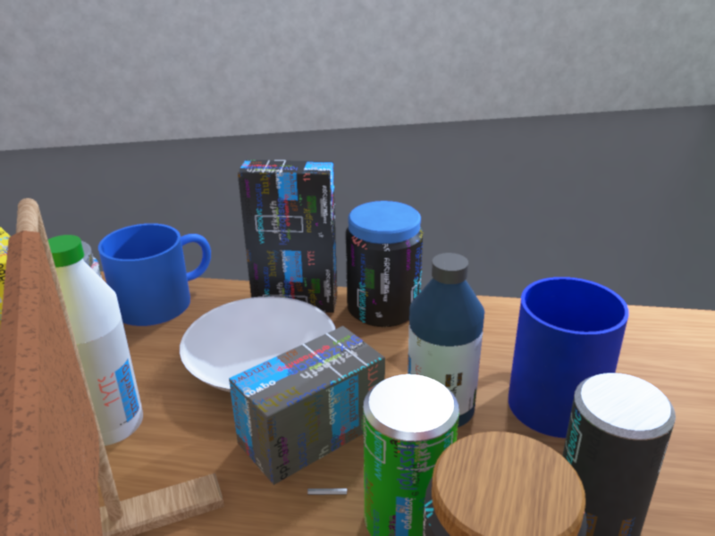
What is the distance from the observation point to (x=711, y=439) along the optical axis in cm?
59.7

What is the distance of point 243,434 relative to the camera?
57.7 centimetres

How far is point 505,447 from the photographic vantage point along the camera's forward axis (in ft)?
1.257

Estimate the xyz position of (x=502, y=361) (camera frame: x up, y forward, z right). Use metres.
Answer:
(-0.097, 0.696, 0.151)

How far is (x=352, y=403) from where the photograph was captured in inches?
22.80

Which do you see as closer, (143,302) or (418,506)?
(418,506)

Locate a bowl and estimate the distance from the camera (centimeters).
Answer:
(248, 336), 72.9 centimeters

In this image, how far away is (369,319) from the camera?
0.742m

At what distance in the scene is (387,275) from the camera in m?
0.710

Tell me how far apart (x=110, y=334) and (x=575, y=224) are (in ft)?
8.064

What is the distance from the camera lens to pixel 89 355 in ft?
1.806

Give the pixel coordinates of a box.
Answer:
(304, 402)

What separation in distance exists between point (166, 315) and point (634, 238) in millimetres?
2292

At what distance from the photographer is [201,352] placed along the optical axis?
689mm

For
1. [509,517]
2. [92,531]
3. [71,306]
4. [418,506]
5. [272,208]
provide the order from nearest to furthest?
[92,531] → [509,517] → [418,506] → [71,306] → [272,208]

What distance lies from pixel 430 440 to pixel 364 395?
15.1cm

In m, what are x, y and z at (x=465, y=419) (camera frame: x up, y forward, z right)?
(-0.138, 0.613, 0.098)

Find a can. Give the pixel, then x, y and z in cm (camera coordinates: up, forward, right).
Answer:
(618, 449), at (-12.0, 44.5, 17.3)

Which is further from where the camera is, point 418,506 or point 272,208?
point 272,208

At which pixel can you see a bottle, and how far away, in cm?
(448, 332), 55.6 cm

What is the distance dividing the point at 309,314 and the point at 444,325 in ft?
0.695
